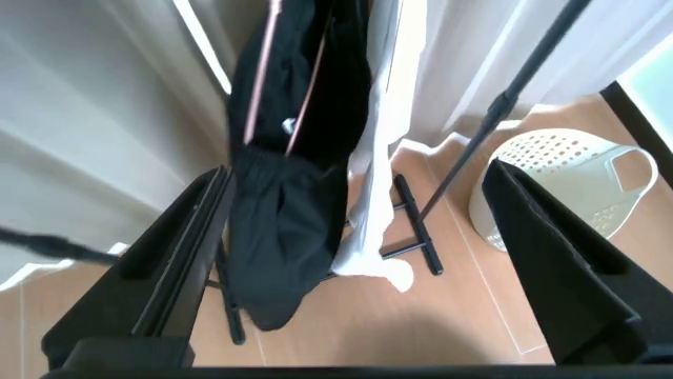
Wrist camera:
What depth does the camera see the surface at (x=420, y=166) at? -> 138.1 cm
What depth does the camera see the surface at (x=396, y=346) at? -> 114.5 cm
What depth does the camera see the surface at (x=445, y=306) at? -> 118.5 cm
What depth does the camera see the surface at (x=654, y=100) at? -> 123.9 cm
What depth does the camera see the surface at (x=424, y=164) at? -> 138.4 cm
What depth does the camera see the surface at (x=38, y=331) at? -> 123.9 cm
